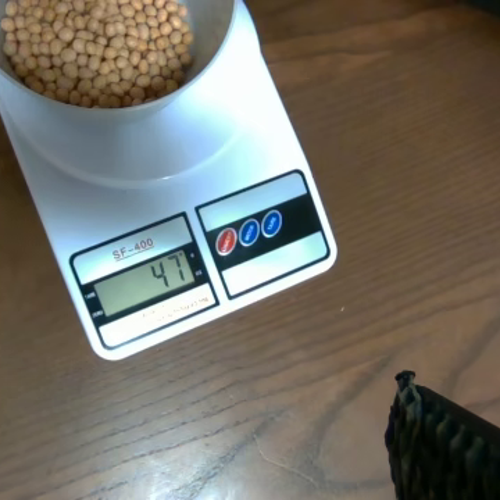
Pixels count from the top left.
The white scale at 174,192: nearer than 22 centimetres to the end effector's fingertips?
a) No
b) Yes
b) Yes
